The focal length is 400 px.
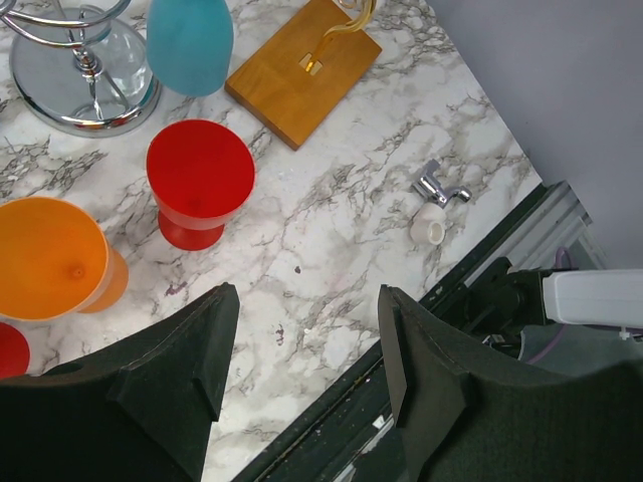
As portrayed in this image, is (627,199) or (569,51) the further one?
(627,199)

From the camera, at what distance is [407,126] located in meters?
0.596

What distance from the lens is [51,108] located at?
0.412 metres

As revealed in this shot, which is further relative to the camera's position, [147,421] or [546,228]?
[546,228]

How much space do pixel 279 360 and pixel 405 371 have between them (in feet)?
1.278

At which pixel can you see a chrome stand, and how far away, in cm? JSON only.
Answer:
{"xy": [81, 70], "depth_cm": 42.0}

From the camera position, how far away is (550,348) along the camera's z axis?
620mm

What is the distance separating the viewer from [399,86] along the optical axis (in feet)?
1.975

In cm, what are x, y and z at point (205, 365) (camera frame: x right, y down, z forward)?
(-3.3, 3.3, 10.9)

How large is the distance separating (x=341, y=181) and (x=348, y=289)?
0.148 m

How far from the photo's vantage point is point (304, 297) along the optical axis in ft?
1.631

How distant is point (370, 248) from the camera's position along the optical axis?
541 mm

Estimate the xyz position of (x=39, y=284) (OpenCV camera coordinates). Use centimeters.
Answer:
(-23.3, 3.2, 31.9)

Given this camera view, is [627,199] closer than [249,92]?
No

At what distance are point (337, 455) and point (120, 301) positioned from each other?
31.3 centimetres

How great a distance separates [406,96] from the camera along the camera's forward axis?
0.604 meters

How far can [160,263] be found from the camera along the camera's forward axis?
1.453 feet

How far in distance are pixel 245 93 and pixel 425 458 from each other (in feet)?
1.581
